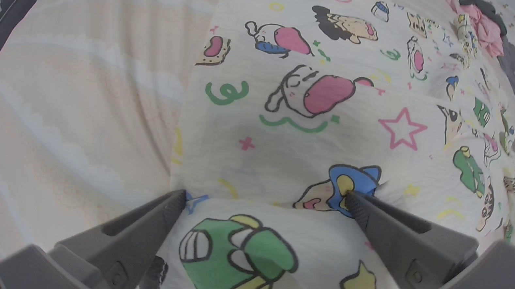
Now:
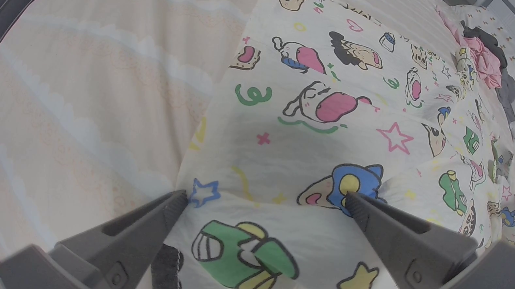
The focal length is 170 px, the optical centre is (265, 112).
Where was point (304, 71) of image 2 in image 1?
[285, 55]
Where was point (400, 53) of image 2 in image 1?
[396, 22]
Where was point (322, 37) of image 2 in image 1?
[304, 14]
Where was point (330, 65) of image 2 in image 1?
[316, 43]
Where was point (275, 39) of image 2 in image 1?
[249, 24]
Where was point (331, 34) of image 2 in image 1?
[314, 8]
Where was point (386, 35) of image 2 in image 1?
[377, 4]
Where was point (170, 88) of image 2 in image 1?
[137, 98]
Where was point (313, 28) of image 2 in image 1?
[292, 6]
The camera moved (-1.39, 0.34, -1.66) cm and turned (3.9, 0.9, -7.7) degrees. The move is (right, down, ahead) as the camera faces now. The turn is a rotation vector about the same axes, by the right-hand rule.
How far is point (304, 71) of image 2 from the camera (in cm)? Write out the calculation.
Same point in image 1: (285, 55)
Lens distortion: small
Corrected for the turn = (285, 55) rotated by (-3.9, -0.9, 7.7) degrees = (288, 71)
Parallax in x = 288 − 304 = -16 px
Pixels from centre = 288 − 265 = 23 px
Depth = (focal length × move right − pixels from centre × move ahead) ÷ parallax = (170 × (-1.39) − 23 × (-1.66)) ÷ (-16) = (-236.3 − (-38.18)) ÷ (-16) = -198.12 ÷ (-16) = 12.4 cm
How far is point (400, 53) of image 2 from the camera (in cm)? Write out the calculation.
Same point in image 1: (396, 22)
Lens distortion: too large to triangulate
Depth by eye ≈ 17.9 cm
